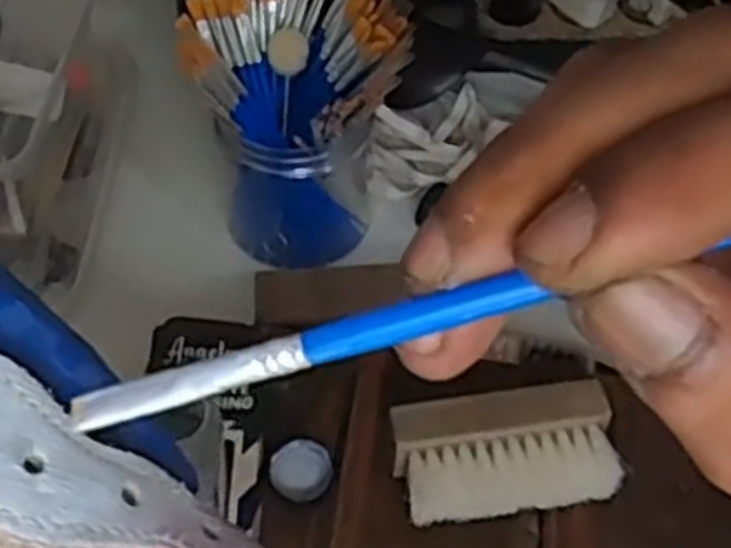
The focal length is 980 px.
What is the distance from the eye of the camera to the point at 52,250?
55.5cm

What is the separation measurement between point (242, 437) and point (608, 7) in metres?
0.38

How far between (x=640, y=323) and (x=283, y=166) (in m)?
0.40

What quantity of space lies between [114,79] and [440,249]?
54.2 centimetres

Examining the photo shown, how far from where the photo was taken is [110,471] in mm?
168

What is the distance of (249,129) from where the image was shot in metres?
0.51

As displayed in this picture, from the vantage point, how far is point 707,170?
12.4 centimetres

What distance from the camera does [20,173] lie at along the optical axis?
19.85 inches

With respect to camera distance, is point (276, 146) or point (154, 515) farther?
point (276, 146)

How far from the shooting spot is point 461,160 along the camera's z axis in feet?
2.01

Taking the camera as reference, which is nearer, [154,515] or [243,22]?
[154,515]

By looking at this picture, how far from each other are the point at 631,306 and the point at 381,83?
0.35m

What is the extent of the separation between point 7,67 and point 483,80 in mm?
312

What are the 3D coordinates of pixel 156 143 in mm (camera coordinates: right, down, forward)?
(-140, -87, 643)

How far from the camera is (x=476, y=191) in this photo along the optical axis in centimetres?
14.0

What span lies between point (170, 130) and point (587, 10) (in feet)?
0.94

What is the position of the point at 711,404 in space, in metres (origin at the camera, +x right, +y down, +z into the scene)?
(0.044, 0.016, 0.133)

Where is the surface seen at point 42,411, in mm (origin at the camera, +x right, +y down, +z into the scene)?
(-54, 23, 162)

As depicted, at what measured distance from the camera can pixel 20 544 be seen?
0.495 ft

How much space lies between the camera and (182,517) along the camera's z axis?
17.3 cm
